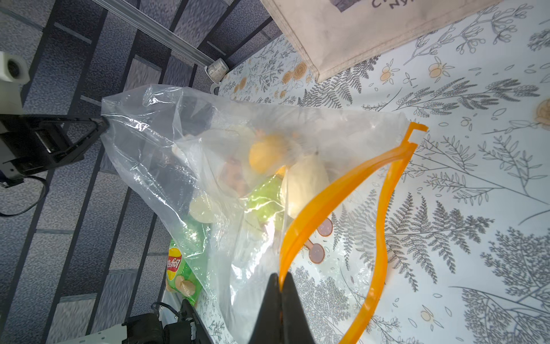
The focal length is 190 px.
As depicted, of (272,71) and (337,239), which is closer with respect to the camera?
(337,239)

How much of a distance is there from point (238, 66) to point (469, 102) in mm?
633

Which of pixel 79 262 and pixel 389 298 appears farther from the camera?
pixel 79 262

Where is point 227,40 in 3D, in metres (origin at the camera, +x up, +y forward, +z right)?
(0.411, 0.640, -0.166)

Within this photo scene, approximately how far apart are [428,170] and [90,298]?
2.952ft

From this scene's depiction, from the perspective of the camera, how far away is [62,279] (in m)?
0.545

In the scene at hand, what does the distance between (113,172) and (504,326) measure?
2.729 ft

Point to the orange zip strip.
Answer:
(327, 194)

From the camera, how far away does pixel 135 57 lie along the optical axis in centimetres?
62.1

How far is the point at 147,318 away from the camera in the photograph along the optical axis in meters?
0.427

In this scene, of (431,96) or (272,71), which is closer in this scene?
(431,96)

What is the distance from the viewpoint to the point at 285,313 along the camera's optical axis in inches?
2.71

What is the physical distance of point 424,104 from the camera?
8.81 inches

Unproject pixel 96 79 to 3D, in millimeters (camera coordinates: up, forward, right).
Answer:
(256, 565, -534)

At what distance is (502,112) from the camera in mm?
176

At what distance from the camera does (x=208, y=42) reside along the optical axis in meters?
0.665

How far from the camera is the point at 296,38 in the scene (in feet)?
0.987

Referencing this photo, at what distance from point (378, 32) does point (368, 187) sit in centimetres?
20.1
